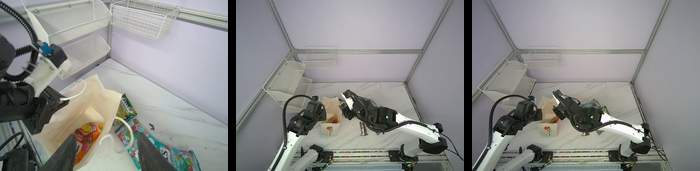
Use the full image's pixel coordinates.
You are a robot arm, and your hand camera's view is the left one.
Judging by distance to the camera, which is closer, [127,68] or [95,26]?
[95,26]

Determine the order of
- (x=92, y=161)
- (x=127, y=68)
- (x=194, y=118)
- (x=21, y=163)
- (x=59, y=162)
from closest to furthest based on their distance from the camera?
1. (x=59, y=162)
2. (x=21, y=163)
3. (x=92, y=161)
4. (x=194, y=118)
5. (x=127, y=68)

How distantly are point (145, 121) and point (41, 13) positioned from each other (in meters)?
0.65

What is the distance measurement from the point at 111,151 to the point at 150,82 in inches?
18.73

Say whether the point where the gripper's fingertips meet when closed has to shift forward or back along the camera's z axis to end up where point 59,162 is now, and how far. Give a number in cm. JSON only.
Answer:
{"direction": "back", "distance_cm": 3.5}

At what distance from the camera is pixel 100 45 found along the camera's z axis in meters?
0.62

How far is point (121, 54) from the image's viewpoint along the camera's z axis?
79.2cm

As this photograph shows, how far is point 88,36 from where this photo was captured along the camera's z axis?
57.5 cm

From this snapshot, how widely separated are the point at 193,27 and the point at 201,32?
40mm

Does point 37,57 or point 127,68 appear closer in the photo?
point 37,57

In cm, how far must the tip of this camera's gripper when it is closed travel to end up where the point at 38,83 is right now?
15.1

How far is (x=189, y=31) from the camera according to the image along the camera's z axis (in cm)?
46.5

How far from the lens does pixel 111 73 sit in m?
0.73

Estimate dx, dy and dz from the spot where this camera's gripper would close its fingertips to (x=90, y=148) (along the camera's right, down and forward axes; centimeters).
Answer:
(-7.4, 15.8, 24.3)

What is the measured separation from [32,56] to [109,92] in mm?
209

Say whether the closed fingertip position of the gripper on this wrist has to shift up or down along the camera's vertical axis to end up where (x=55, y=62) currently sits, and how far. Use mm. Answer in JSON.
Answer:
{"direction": "up", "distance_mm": 88}

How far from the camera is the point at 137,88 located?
0.66 metres

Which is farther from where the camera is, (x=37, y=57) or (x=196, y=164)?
(x=196, y=164)

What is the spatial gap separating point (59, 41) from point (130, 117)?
0.45 meters

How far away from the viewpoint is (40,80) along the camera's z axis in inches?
6.39

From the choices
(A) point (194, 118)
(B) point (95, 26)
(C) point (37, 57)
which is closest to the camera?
(C) point (37, 57)

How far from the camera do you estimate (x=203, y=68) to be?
1.661 feet

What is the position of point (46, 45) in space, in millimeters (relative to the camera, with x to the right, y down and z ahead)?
(-116, -64, 154)

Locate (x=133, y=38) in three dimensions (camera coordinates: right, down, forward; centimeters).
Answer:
(12.8, -29.7, 65.6)

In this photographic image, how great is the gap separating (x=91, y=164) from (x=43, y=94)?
1.175 ft

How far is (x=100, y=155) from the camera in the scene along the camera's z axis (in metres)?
0.41

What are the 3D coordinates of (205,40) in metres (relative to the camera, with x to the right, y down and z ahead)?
(0.396, -0.184, 0.450)
